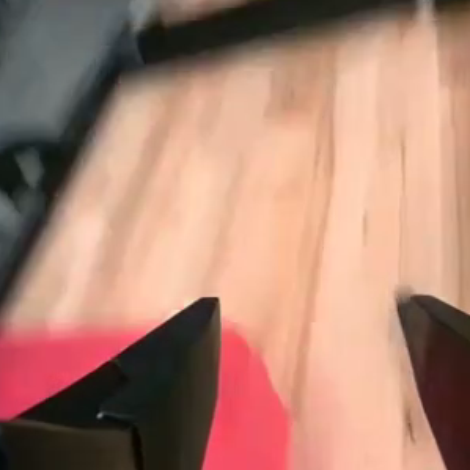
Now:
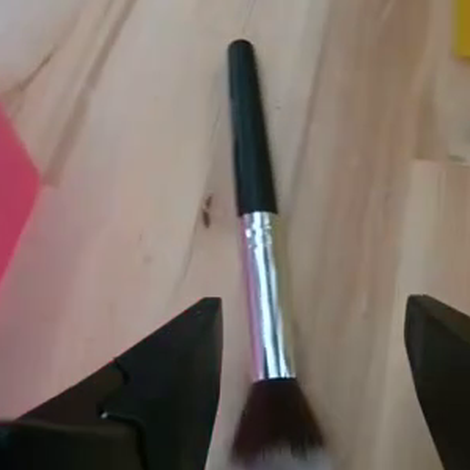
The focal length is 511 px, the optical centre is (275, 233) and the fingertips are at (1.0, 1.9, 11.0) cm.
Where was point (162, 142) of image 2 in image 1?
[365, 379]
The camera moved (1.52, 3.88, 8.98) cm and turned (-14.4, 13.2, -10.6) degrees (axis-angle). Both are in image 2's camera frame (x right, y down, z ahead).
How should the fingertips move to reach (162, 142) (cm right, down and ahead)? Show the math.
In image 1: (365, 379)
Lens distortion: small
Without the rotation = (365, 379) rotated by (14.4, -13.2, 10.6) degrees = (230, 249)
Parallax in y = 249 - 142 = 107 px
Pixels from centre = 249 - 233 = 16 px
Depth = (focal length × move down - pixels from centre × move ahead) / parallax = (511 × 3.88 - 16 × 8.98) / 107 = (1982.68 - 143.68) / 107 = 1839 / 107 = 17.2 cm
Right of the camera = (x - centre x) × depth / focal length = (162 - 275) × 17.2 / 511 = -3.8 cm
Down from the camera = (y - centre y) × depth / focal length = (142 - 233) × 17.2 / 511 = -3.1 cm
Offset = (right, down, depth) - fingertips = (-3.8, -3.1, 17.2) - (1.0, 1.9, 11.0) = (-4.8, -5.0, 6.2) cm
Would closing now pinch that exact spot? no
